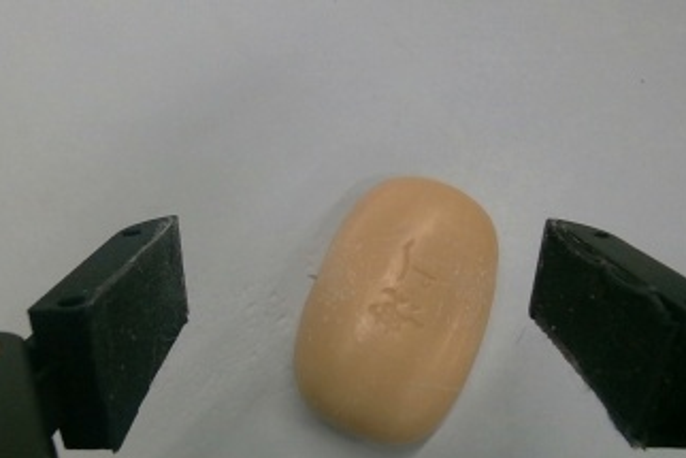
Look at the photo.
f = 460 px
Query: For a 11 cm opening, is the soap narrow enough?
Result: yes
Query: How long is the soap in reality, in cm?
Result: 9 cm
